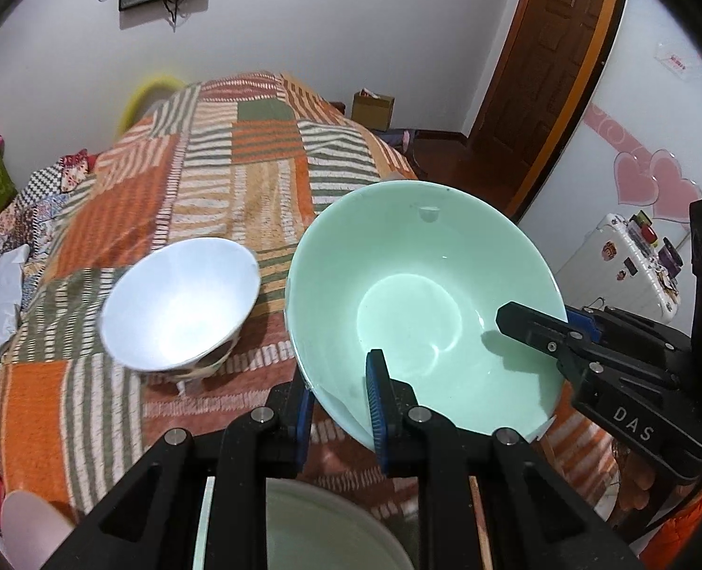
> Give me the depth of the tilted green bowl near (418, 284). [cm] Digits only.
17.5
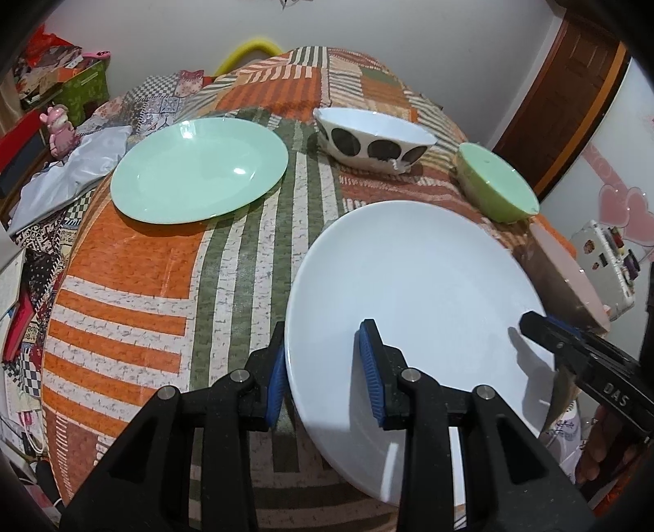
> Give me the depth of the white plate near (413, 303). [cm] Digits only.
14.9
